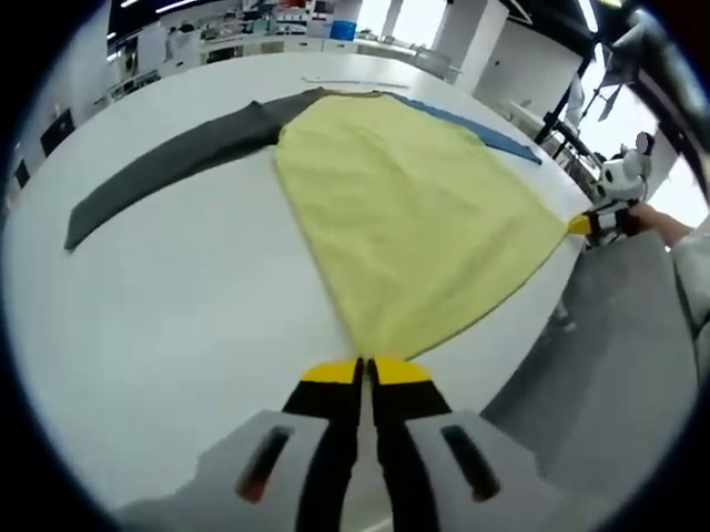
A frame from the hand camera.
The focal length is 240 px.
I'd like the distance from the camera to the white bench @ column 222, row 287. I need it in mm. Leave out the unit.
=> 137
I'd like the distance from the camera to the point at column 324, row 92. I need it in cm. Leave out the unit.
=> 33.5
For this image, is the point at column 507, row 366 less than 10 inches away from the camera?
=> yep
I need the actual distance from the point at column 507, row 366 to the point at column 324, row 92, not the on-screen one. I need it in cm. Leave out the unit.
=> 46.4
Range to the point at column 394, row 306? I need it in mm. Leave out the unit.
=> 152
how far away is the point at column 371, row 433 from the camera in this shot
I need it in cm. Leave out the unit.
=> 11.1
